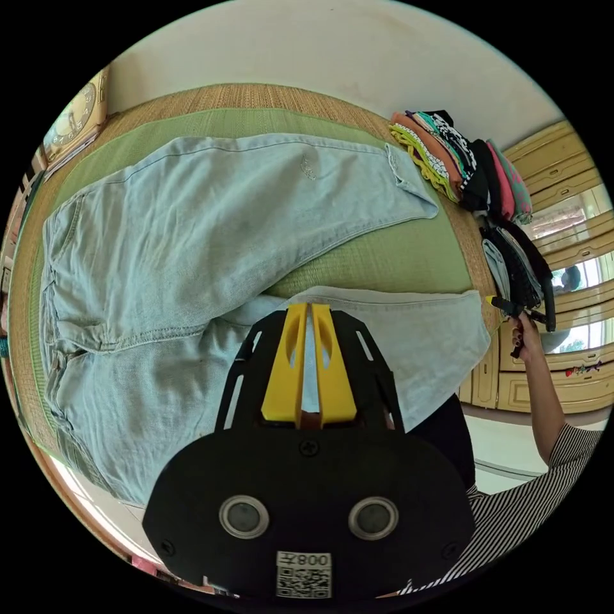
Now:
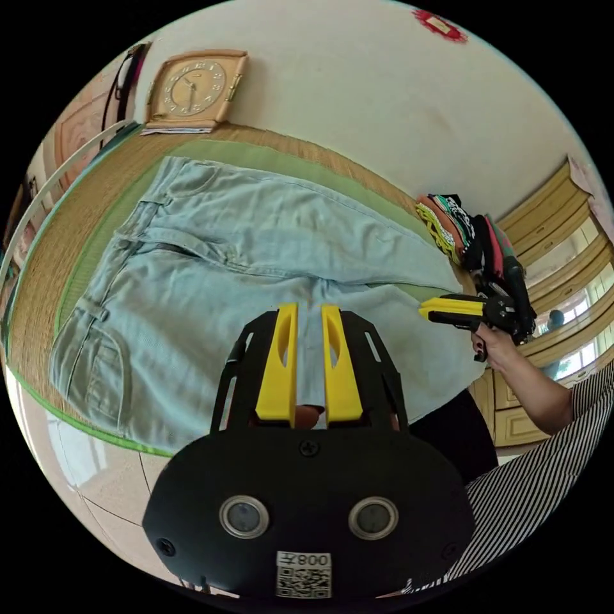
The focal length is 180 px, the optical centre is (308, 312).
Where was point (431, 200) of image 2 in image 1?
[410, 119]
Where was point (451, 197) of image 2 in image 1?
[437, 114]
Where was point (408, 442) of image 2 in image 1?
on the gripper
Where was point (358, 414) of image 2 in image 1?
on the gripper
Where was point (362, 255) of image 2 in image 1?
[272, 246]
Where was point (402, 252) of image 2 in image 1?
[362, 206]
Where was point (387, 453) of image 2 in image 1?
on the gripper
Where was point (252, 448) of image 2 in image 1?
on the gripper
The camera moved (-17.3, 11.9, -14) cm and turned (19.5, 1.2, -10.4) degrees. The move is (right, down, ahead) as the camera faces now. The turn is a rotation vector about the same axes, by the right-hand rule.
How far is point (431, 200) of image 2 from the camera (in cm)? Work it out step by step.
Same point in image 1: (410, 119)
Lens distortion: too large to triangulate
Depth by eye ≈ 77.1 cm
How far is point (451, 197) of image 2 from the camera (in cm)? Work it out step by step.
Same point in image 1: (437, 114)
Lens distortion: too large to triangulate
Depth by eye ≈ 69.5 cm
